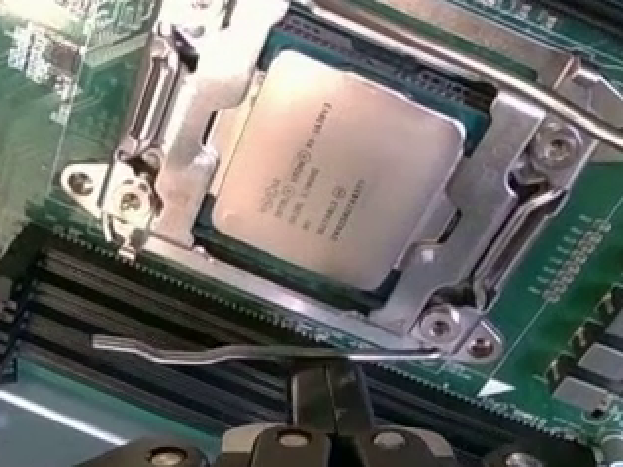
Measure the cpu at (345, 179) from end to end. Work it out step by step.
Physical size ≈ 3.7 cm
Edges: (244, 131), (423, 216)
Apparent size = √((423 − 244)² + (216 − 131)²) = 198 px
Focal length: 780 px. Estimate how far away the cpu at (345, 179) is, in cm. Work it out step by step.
Distance from the camera = focal length × physical size ÷ apparent size = 780 × 3.7 ÷ 198 = 14.6 cm
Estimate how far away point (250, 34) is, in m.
0.137
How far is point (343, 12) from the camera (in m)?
0.134
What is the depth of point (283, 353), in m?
0.177
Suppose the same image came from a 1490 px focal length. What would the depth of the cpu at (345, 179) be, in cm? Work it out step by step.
Distance from the camera = focal length × physical size ÷ apparent size = 1490 × 3.7 ÷ 198 = 27.8 cm
